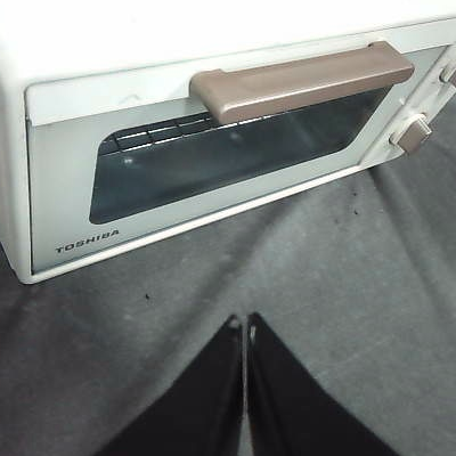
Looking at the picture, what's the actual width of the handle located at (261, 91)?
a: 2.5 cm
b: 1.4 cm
a
